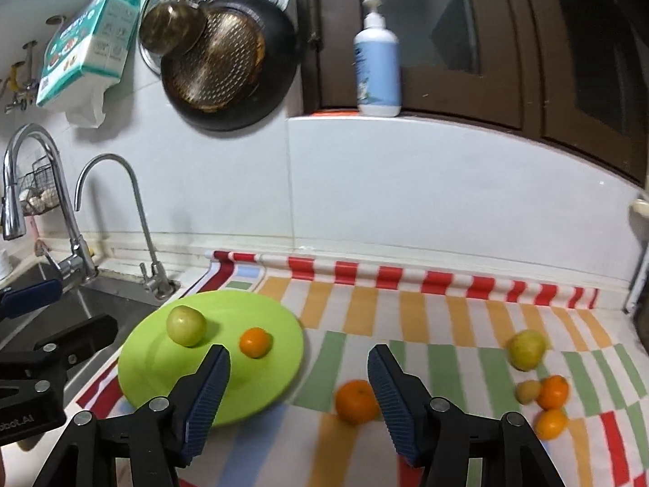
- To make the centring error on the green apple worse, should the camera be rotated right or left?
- right
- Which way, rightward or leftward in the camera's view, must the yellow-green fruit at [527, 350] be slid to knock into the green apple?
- leftward
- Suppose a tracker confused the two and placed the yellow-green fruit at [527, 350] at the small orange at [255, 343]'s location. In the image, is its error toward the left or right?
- left
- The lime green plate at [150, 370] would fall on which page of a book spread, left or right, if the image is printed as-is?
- left
